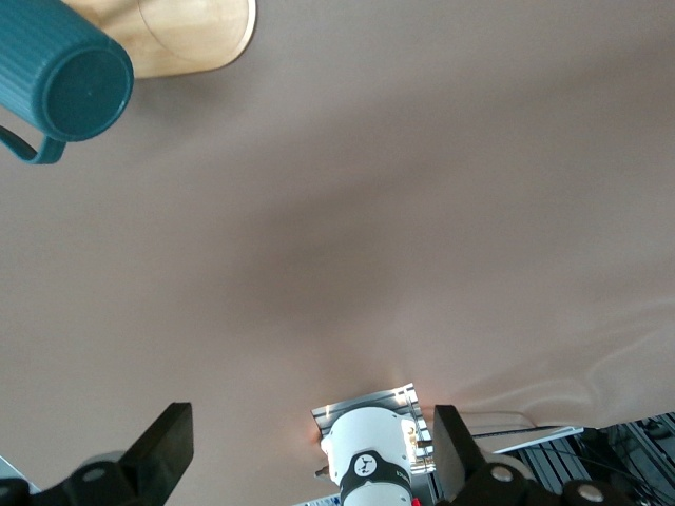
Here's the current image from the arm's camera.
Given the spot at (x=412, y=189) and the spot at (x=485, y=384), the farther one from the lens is the spot at (x=485, y=384).
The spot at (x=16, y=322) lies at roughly 63.1 centimeters from the camera.
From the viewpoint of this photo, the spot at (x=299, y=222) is 58.3 centimeters away.
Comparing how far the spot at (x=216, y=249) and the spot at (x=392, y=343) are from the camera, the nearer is the spot at (x=216, y=249).
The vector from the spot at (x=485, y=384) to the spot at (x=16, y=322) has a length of 79.1 centimeters.
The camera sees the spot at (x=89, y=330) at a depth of 64.6 centimeters.
